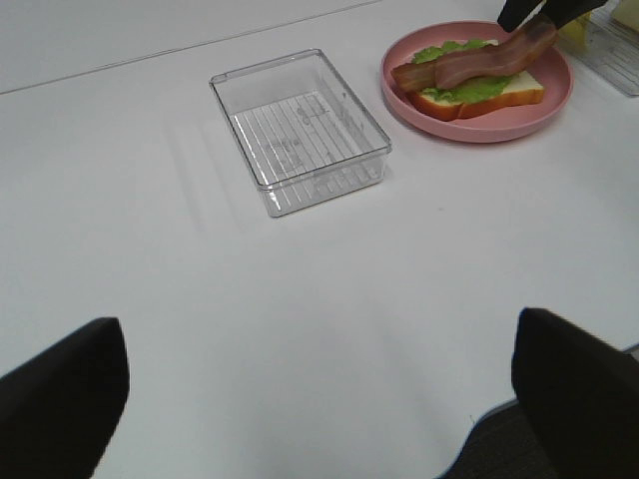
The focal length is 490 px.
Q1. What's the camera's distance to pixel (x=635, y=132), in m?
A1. 0.523 meters

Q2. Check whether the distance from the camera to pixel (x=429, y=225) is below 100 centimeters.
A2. yes

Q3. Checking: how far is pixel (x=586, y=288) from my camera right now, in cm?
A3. 40.4 centimeters

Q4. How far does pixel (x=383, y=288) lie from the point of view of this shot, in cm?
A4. 41.5 centimeters

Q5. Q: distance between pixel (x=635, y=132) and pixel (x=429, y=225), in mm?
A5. 259 millimeters

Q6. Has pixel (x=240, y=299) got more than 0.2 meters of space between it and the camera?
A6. yes

